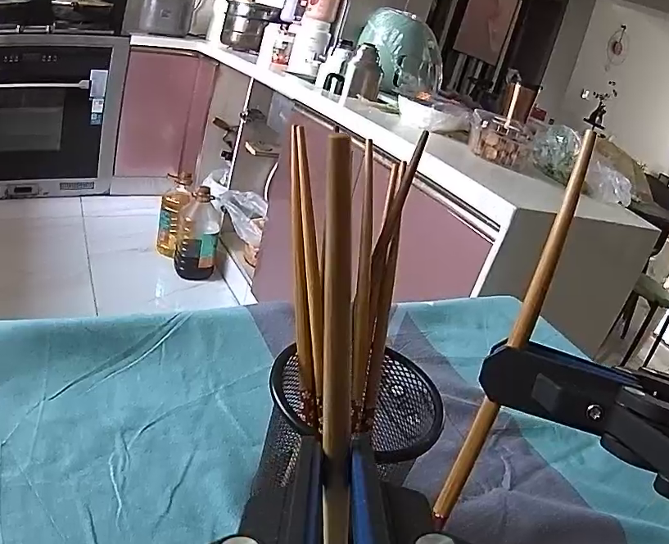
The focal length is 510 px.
**Answer this for the image: pixel <27, 92> closer to the camera than pixel <170, 76>? Write 1 for yes and 0 for no.**
1

**Distance of the oven at <25, 120> from camera < 1.5 metres? Write 1 for yes and 0 for no.**
0

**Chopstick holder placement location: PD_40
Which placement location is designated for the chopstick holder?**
The designated placement location for the chopstick holder is PD_40.

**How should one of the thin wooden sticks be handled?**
Grip it gently but securely.

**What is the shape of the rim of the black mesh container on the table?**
The rim of the black mesh container is round.

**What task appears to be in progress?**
Sorting chopsticks into a mesh holder.

**Please tell me whether pixel <662, 156> or pixel <61, 117> is farther from the camera.**
Pixel <662, 156>.

**Need to know if pixel <578, 105> is further from the camera than pixel <47, 432>. Write 1 for yes and 0 for no.**
1

